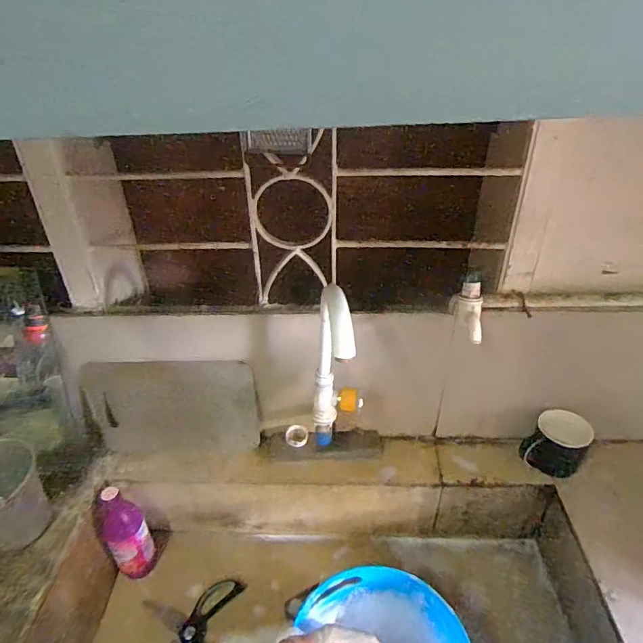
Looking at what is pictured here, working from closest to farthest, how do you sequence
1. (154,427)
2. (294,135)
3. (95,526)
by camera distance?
1. (294,135)
2. (95,526)
3. (154,427)

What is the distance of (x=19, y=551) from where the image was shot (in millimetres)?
707

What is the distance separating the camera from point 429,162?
671mm

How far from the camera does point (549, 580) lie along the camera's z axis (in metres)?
0.79

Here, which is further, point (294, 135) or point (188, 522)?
point (188, 522)

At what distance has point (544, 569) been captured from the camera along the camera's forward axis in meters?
0.80

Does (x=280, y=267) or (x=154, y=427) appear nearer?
(x=280, y=267)

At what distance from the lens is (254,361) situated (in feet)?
2.65

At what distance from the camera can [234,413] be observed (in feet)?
2.83

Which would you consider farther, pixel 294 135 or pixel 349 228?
pixel 349 228

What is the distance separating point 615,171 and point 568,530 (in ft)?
1.98

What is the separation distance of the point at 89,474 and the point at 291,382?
0.39 m

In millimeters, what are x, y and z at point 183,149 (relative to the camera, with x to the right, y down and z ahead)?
(-239, -297, 810)

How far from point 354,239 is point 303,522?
56.6cm

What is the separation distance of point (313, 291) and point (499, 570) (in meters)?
0.60

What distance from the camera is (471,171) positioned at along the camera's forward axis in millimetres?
676

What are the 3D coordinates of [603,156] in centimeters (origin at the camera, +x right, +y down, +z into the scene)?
(44.9, -26.4, 74.8)

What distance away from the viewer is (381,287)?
2.447 ft

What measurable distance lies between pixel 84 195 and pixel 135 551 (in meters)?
0.59

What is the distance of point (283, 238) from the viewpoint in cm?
69.1

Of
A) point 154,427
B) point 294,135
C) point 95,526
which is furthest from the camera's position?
point 154,427

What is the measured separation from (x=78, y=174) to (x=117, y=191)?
8.1 centimetres

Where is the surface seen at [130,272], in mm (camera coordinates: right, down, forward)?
(-336, -86, 824)
